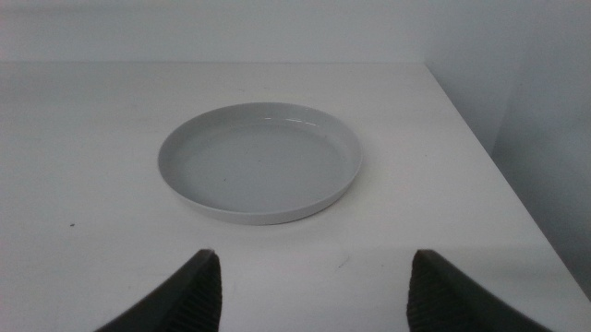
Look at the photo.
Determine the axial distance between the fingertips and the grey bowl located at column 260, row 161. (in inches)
It's 11.1 in.
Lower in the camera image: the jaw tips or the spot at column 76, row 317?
In the camera image, the spot at column 76, row 317 appears lower than the jaw tips.
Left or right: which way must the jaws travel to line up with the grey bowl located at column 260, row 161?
Left, that's it.
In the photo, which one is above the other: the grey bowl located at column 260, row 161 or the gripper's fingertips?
In the photo, the grey bowl located at column 260, row 161 is above the gripper's fingertips.
